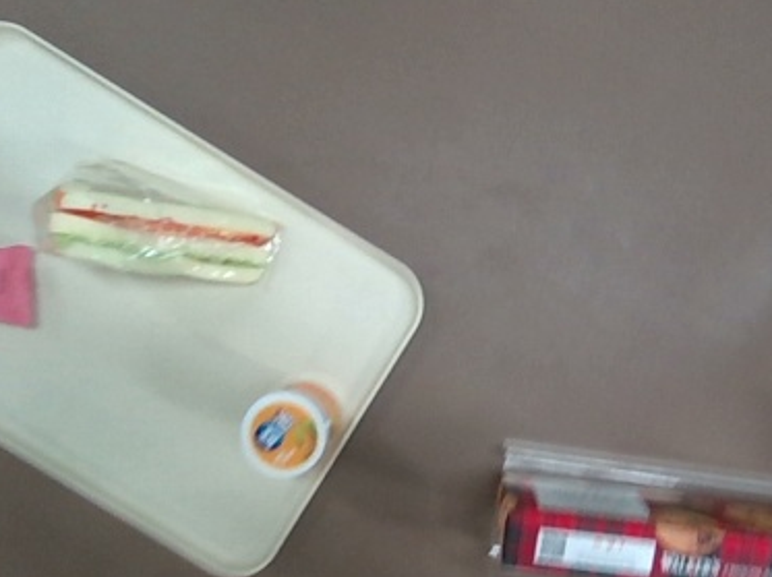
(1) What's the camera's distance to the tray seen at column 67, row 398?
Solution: 586mm.
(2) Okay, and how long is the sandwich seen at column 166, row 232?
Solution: 152mm.
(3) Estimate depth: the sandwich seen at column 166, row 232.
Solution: 540mm.
